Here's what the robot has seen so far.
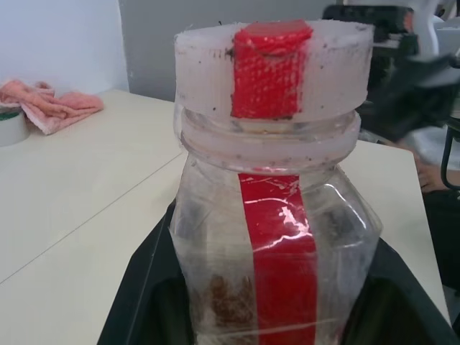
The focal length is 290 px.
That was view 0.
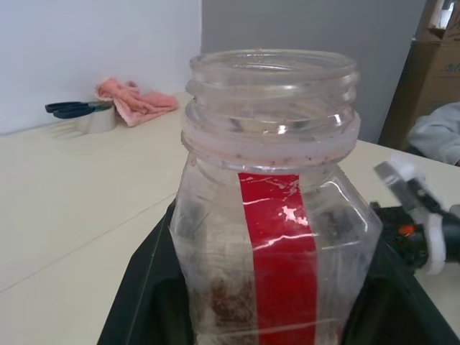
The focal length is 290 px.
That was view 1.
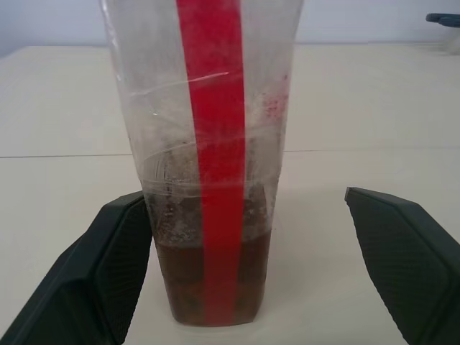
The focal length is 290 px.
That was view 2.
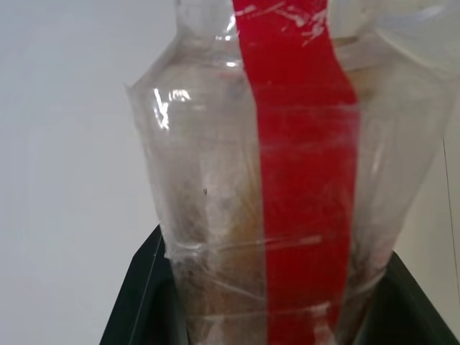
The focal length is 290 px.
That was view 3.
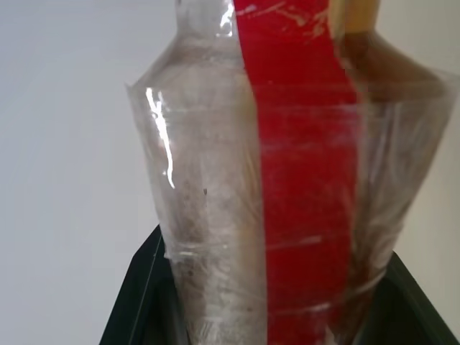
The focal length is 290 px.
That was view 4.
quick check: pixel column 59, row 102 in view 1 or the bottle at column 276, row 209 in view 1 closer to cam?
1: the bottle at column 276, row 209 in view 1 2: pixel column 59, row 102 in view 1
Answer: 1
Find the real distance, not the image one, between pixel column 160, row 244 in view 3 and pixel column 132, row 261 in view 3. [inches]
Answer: 0.3 inches.
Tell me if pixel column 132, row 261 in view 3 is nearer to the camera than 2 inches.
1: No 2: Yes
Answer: 1
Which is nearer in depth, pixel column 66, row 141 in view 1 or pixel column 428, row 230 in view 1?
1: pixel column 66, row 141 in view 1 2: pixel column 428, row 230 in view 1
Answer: 2
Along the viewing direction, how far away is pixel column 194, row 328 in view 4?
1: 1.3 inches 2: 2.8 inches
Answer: 2
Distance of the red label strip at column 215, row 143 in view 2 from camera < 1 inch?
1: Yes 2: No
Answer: 2
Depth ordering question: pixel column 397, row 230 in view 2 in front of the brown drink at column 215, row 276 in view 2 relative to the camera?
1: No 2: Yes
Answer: 2
